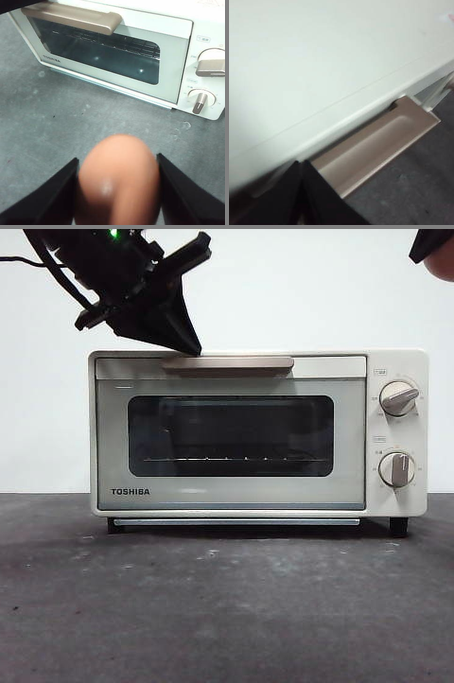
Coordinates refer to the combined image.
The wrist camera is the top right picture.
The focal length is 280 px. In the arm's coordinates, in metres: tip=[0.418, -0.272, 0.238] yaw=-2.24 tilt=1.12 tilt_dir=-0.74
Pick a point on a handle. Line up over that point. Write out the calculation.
Handle: at (380, 143)
Where the gripper would land: (304, 167)
Error right in the image ≈ 0.044 m
Error up in the image ≈ 0.025 m
Image right, in the arm's axes = (cos(yaw), sin(yaw)) = (cos(-2.24), sin(-2.24)) = (-0.620, -0.784)
Image up, in the arm's axes = (-sin(yaw), cos(yaw)) = (0.784, -0.620)
Move = error right × image right + error up × image up = 0.044 × (-0.620, -0.784) + 0.025 × (0.784, -0.620) = (-0.008, -0.050) m
Goal = tip + move = (0.418, -0.272) + (-0.008, -0.050) = (0.410, -0.322) m
Distance to move = √((-0.008)² + (-0.050)²) = 0.051 m
Already lined up (within 0.02 m)? 0.051 ≥ 0.02, so no
